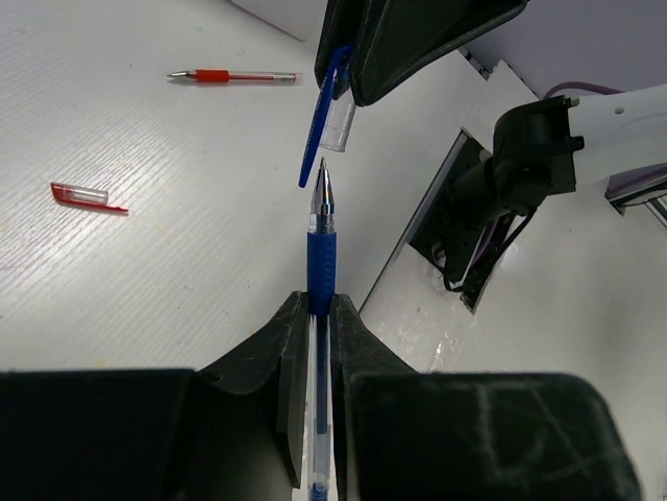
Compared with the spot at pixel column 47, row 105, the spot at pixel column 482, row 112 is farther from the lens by 0.26 m.
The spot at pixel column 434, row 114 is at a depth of 0.51 m.
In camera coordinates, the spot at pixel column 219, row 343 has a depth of 0.31 m.
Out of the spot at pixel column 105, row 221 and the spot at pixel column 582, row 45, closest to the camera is the spot at pixel column 105, row 221.
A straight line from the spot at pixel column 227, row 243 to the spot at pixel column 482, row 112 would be 0.42 m long.
